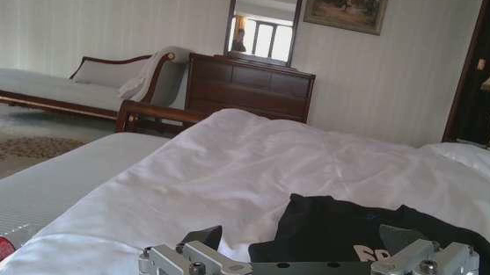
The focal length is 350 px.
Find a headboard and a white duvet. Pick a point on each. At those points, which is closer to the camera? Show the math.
Headboard: pixel (273, 91), depth ≈ 318.8 cm
White duvet: pixel (230, 172), depth ≈ 79.1 cm
Comparison: 79.1 < 318.8
Closer to the camera: white duvet
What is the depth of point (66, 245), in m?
0.375
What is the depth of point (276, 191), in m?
0.759
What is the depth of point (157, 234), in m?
0.439
